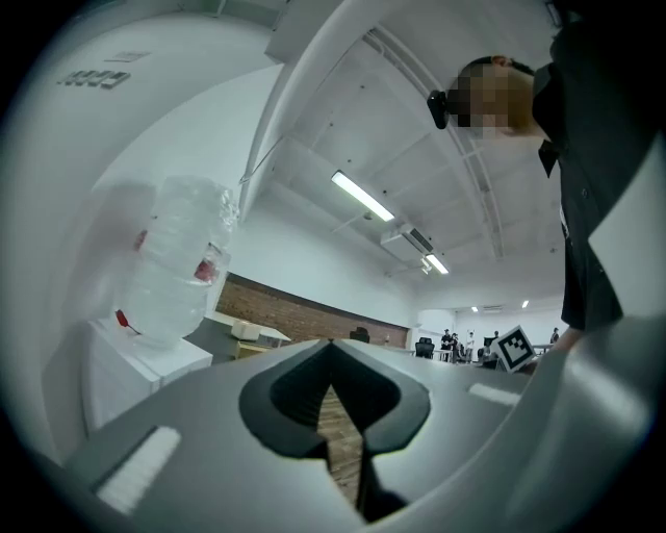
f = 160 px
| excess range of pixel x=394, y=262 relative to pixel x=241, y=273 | 1.80 meters |
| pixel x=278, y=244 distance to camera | 2.67 meters |
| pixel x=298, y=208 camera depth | 2.97 meters |
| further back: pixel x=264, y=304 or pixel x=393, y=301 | Pixel x=393, y=301 |
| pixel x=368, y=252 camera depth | 3.90 meters |
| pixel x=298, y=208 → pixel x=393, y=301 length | 3.41 meters |
